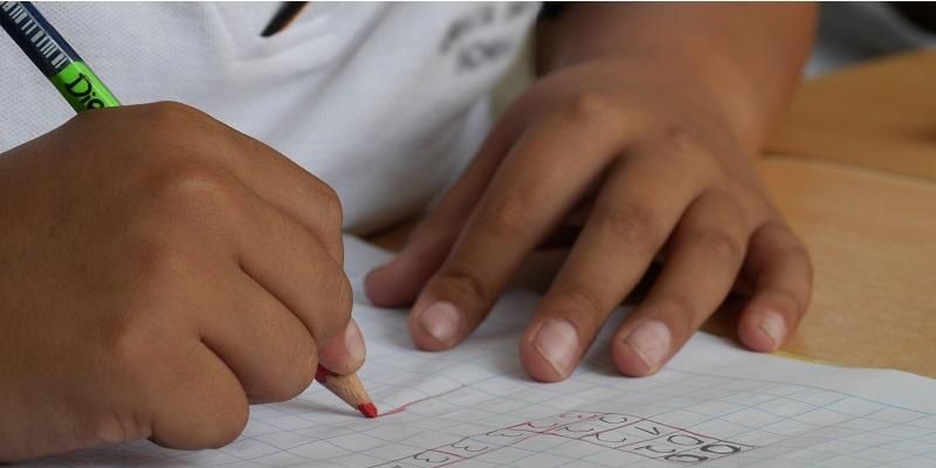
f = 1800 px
Query: camera to the red colored pencil at <348, 390> distance pls
1: 21.9 in 2: 11.7 in
Result: 1
Query: Depth ordering question: point <469, 187> in front of point <706, 18> relative to the camera?
1: Yes 2: No
Result: 1
Query: Tell me how far into the scene point <603, 137> sits, measured from the camera.
1: 51.6 in 2: 26.3 in 3: 101.5 in
Result: 2
Query: From the camera's point of view, is point <465, 32> more than 60 in away?
1: Yes 2: No
Result: 2
